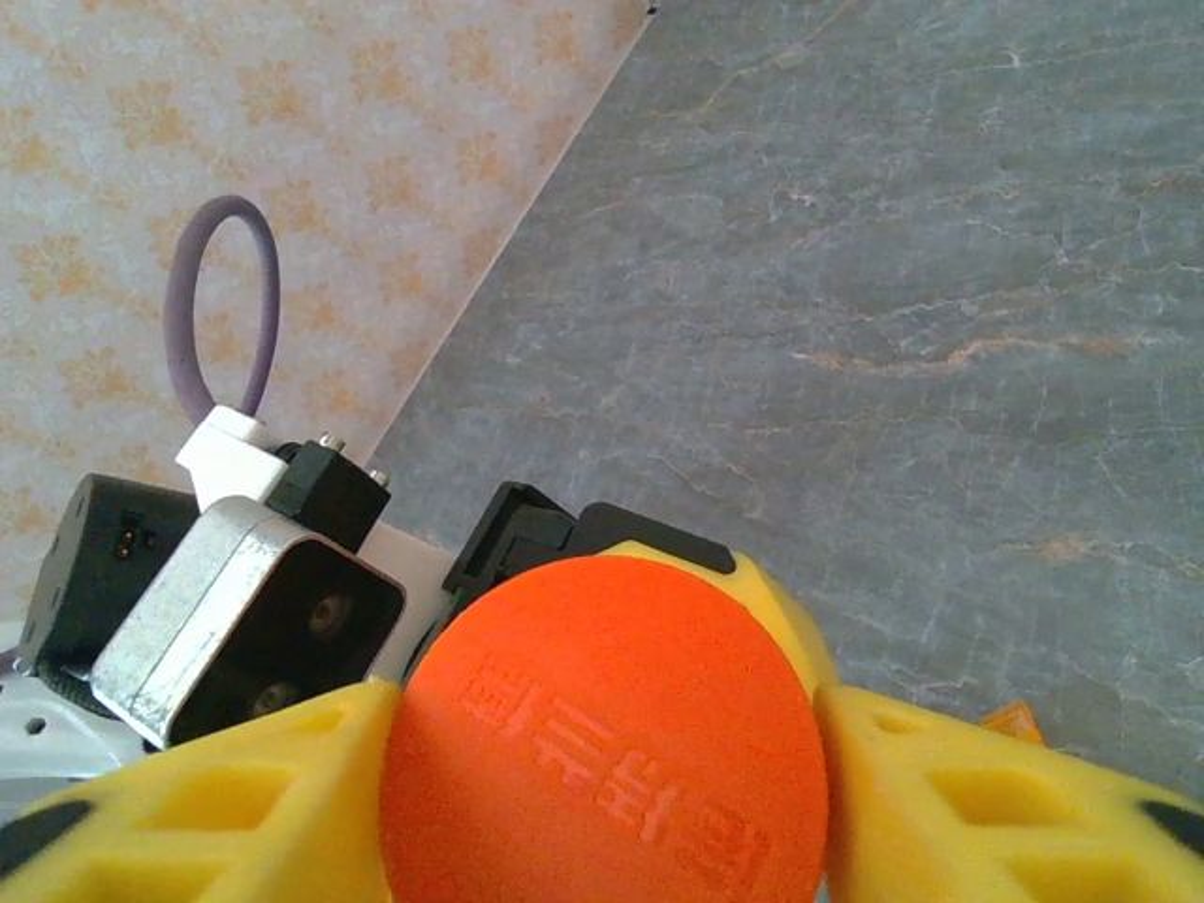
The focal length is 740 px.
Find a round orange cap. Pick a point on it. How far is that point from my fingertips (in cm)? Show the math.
Where the fingertips would meet: at (612, 722), depth ≈ 9.3 cm
Round orange cap: at (612, 736), depth ≈ 8.0 cm
Forward = object depth − fingertip depth = 8.0 − 9.3 = -1.3 cm
Right of the fingertips ≈ 0.0 cm
Down from the fingertips ≈ -0.3 cm
Straight-line distance = √(forward² + right² + down²) = √((-1.3)² + 0.0² + (-0.3)²) = 1.3 cm
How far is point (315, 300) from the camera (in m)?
0.708
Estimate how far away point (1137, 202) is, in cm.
35.9
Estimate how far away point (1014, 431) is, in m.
0.357
